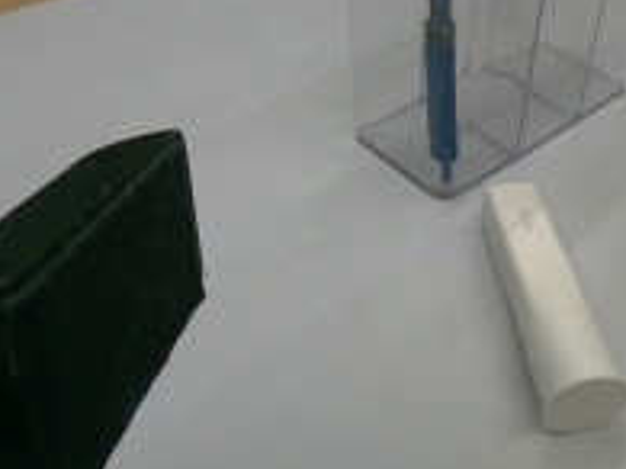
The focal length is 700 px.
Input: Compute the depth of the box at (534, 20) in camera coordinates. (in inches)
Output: 9.3 inches.
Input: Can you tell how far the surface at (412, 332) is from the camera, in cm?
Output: 23.0 centimetres.
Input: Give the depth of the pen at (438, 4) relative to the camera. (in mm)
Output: 218 millimetres.
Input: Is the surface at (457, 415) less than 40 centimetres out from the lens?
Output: Yep.
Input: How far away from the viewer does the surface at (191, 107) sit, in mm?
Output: 331 millimetres.
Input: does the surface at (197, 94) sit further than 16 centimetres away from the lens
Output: Yep.
